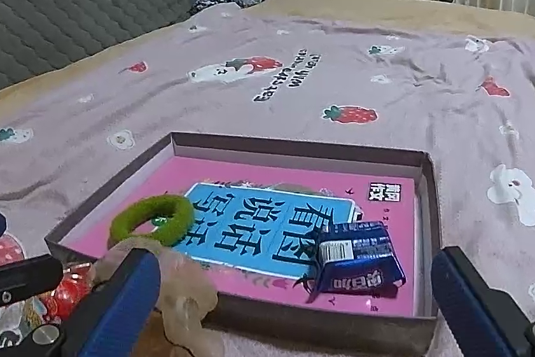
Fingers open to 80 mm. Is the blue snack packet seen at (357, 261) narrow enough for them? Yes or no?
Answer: yes
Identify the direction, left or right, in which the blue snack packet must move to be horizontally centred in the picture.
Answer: left
